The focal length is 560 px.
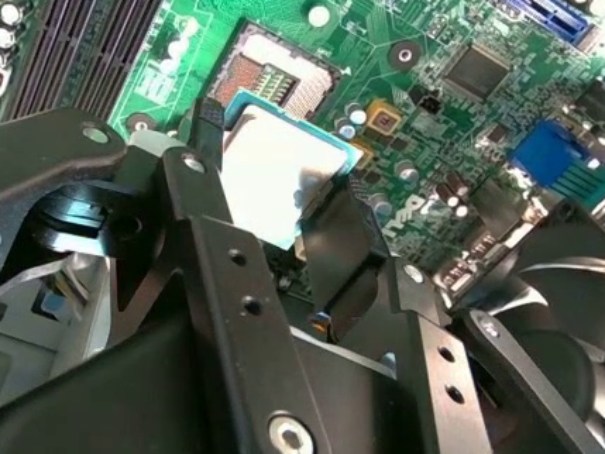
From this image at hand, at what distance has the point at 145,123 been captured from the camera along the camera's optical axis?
21.8cm

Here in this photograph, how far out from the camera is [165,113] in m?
0.216

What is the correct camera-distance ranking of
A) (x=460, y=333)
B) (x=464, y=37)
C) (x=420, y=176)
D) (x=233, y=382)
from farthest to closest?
1. (x=420, y=176)
2. (x=464, y=37)
3. (x=460, y=333)
4. (x=233, y=382)

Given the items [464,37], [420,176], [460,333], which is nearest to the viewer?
[460,333]

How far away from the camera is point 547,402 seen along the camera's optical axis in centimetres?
10.9

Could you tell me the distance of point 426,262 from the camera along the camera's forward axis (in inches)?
10.94

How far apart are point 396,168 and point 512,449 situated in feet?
0.481

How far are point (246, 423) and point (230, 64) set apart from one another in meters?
0.166

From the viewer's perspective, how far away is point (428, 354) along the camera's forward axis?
0.096m

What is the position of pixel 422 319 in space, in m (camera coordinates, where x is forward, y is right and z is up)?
(0.106, 0.022, -0.017)

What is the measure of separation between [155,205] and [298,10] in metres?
0.122

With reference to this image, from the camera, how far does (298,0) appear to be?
0.644 ft

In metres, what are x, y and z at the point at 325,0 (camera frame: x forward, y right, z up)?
(0.197, 0.008, 0.081)

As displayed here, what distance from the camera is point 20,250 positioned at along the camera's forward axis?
9.4cm

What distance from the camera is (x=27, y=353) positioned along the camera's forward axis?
29.4 centimetres

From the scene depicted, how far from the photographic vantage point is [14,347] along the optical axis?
0.956ft

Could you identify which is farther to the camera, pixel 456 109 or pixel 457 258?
pixel 457 258

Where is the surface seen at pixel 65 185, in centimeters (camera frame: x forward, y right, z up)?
(9.1, -4.0, 0.7)

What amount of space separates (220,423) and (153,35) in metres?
0.169

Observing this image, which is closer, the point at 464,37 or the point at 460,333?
the point at 460,333

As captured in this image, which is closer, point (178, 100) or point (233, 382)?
point (233, 382)

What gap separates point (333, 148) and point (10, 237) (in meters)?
0.085
